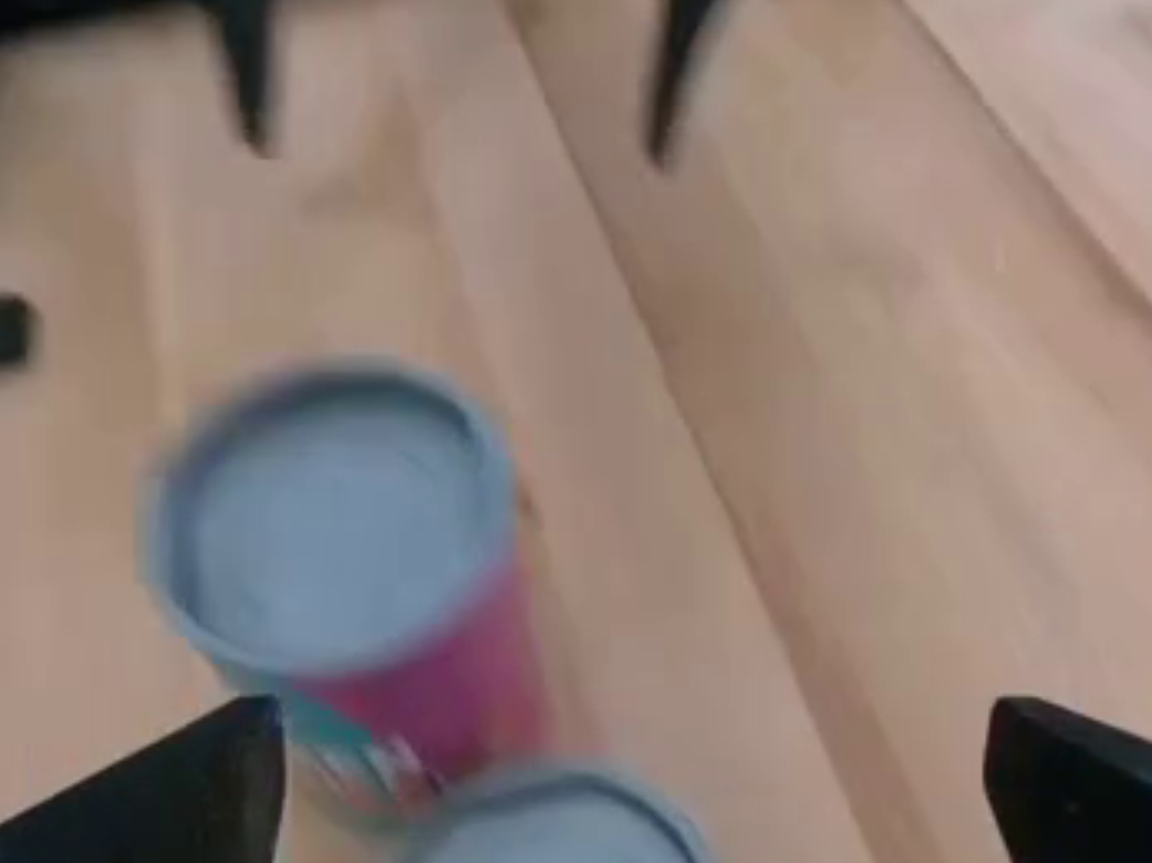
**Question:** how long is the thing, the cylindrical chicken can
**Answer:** 0.085 metres

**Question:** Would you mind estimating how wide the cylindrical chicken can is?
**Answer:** 0.053 metres

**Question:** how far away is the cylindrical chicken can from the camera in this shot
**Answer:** 0.180 metres

